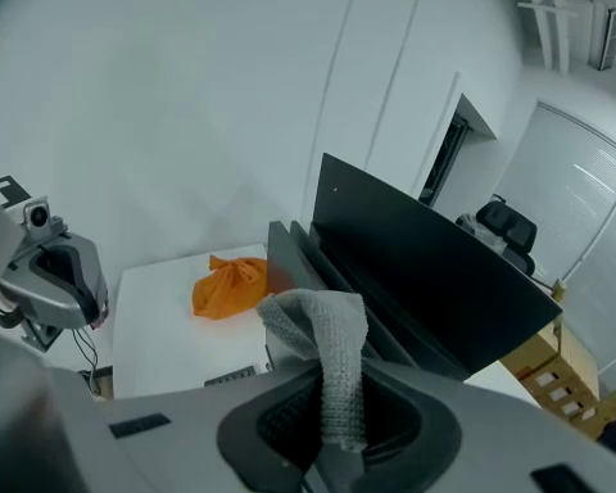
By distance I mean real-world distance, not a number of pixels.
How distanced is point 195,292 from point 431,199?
2320mm

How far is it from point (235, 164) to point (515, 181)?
8.145 ft

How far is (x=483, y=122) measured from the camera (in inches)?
45.49

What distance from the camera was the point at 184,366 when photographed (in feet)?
1.461

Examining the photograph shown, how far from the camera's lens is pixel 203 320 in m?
0.570

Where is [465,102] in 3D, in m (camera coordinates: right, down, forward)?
(1.070, -1.091, 0.960)

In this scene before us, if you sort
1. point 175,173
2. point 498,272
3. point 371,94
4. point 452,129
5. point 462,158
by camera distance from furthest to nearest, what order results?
1. point 462,158
2. point 452,129
3. point 371,94
4. point 175,173
5. point 498,272

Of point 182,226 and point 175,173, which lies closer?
point 175,173

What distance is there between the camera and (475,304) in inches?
9.64

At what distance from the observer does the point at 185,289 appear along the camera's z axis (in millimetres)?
654

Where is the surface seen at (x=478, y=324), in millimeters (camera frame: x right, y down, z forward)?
(290, 132, 242)

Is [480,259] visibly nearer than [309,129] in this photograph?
Yes

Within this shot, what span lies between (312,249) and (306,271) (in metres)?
0.096

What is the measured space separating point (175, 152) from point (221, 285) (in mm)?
470

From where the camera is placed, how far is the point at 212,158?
65.2cm

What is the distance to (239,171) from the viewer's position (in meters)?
0.725

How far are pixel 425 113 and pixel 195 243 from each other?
135.6 cm

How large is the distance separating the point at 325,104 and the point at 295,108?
12.4 centimetres

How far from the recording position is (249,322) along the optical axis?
58.6cm

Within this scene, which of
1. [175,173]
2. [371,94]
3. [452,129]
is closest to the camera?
[175,173]

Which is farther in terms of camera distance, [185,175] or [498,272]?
[185,175]

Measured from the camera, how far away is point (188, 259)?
0.771m

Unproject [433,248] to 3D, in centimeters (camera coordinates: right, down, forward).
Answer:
(22.2, 0.0, 30.3)
